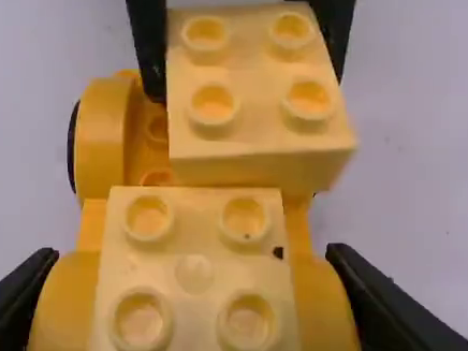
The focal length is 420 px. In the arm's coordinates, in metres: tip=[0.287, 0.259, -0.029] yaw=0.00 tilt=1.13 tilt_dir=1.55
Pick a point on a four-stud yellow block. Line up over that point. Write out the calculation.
Four-stud yellow block: at (254, 85)
Where the gripper would land: (196, 270)
Gap right in the image: about 0.011 m
Gap up in the image: about 0.023 m
Image right, in the arm's axes = (cos(yaw), sin(yaw)) = (cos(0.00), sin(0.00)) = (1.000, 0.000)
Image up, in the arm's axes = (-sin(yaw), cos(yaw)) = (0.000, 1.000)
Move = gap right * image right + gap up * image up = 0.011 * (1.000, 0.000) + 0.023 * (0.000, 1.000) = (0.011, 0.023) m
New position = tip + move = (0.287, 0.259) + (0.011, 0.023) = (0.298, 0.282) m
Distance to move = sqrt(0.011^2 + 0.023^2) = 0.025 m
Already lined up (within 0.02 m)? 0.025 >= 0.02, so no
